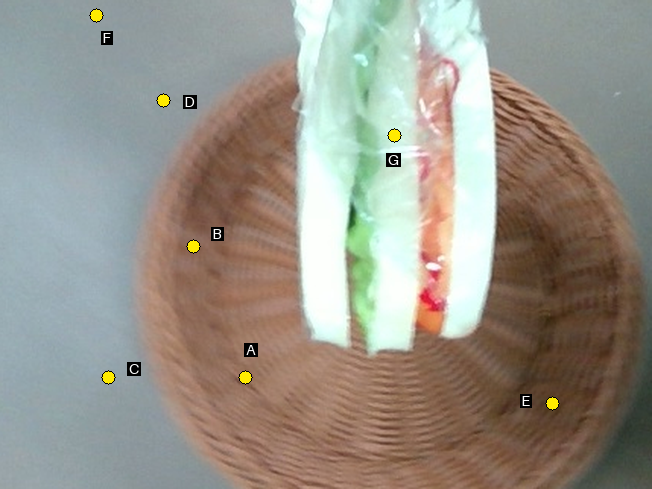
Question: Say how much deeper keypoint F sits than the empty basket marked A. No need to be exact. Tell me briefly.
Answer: About 64 mm further away.

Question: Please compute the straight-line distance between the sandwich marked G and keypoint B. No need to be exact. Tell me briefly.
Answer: Around 252 mm.

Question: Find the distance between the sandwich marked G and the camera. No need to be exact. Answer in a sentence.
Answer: It's about 129 mm away.

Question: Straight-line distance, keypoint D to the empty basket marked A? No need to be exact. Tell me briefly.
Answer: Around 204 mm.

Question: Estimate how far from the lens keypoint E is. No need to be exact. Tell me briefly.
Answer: 357 mm.

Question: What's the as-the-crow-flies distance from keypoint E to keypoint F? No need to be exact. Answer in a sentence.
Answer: That's roughly 412 mm.

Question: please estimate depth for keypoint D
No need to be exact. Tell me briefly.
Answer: Close to 417 mm.

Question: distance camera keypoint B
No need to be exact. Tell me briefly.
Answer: 361 mm or so.

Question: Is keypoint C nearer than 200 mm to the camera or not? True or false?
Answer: false

